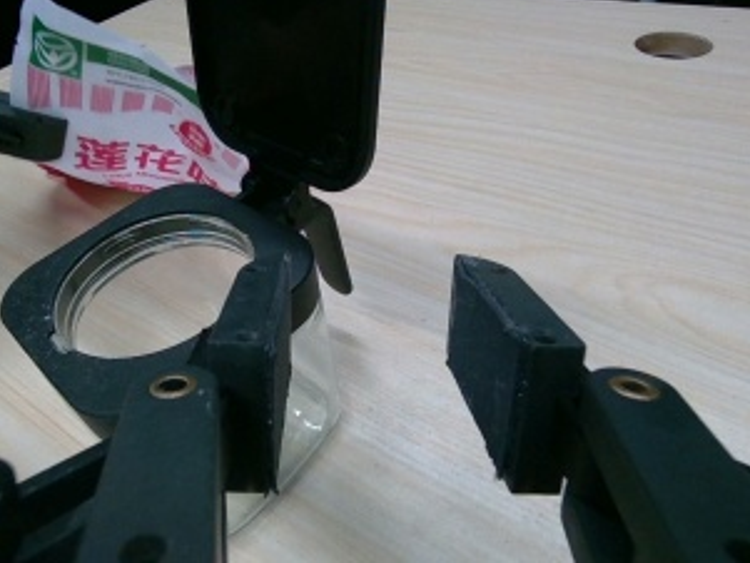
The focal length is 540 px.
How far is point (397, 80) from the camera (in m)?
0.40
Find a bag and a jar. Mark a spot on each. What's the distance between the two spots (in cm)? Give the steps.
Bag: at (123, 115), depth ≈ 26.5 cm
Jar: at (160, 302), depth ≈ 26.1 cm
Offset across the image ≈ 9.3 cm
Depth offset = 26.5 - 26.1 = 0.4 cm
Straight-line distance = √(offset across the image² + depth offset²) = √(9.3² + 0.4²) = 9.3 cm
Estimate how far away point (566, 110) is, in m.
0.34
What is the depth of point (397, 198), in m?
0.30
